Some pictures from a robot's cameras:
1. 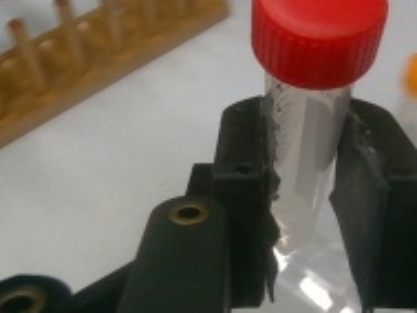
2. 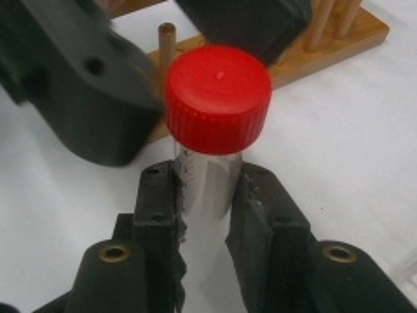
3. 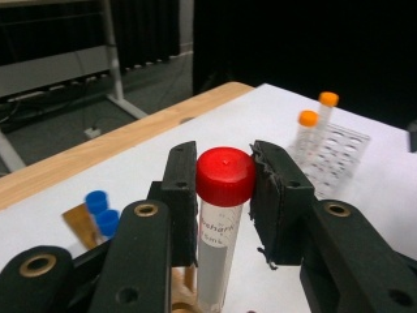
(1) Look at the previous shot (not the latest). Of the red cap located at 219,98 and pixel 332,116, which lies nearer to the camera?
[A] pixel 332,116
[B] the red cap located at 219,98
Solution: B
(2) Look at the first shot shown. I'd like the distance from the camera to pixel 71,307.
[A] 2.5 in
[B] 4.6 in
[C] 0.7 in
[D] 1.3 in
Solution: A
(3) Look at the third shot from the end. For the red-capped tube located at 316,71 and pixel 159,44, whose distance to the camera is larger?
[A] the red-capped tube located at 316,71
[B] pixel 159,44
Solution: B
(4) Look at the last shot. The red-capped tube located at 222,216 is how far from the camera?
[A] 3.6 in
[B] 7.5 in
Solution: A
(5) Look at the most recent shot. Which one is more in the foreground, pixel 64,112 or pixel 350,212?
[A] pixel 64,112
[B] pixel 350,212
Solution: B
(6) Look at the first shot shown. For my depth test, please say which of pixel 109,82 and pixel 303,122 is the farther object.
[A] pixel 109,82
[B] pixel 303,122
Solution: A
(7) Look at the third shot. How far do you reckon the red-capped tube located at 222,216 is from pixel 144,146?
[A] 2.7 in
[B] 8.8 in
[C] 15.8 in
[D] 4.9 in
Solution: C
